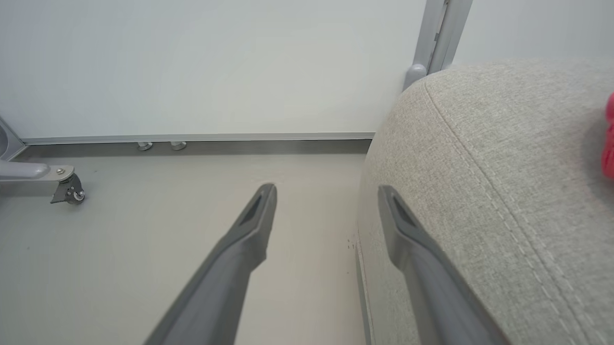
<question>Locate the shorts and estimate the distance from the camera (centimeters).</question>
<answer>can't see any shorts</answer>
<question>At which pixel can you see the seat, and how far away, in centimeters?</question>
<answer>column 479, row 192, 14 cm</answer>
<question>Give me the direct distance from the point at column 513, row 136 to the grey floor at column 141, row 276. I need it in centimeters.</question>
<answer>55</answer>
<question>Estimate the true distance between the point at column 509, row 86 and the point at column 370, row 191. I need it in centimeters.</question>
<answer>15</answer>
